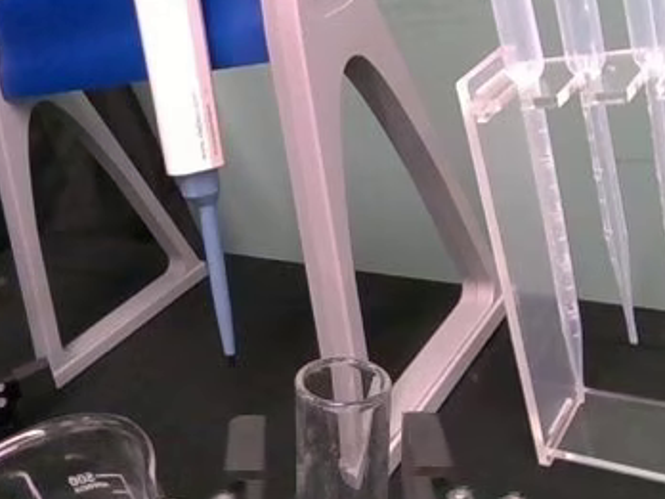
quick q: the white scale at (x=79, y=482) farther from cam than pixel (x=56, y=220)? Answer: no
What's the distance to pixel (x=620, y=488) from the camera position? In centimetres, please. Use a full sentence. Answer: Looking through the camera, pixel (x=620, y=488) is about 33.9 centimetres away.
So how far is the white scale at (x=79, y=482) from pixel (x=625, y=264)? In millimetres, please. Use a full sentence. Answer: Between the white scale at (x=79, y=482) and pixel (x=625, y=264), the distance is 236 millimetres.
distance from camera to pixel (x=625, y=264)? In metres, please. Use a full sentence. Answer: The depth of pixel (x=625, y=264) is 0.317 metres.
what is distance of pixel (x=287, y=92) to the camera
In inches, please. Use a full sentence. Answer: The depth of pixel (x=287, y=92) is 12.9 inches.
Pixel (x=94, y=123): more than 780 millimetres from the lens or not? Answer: no
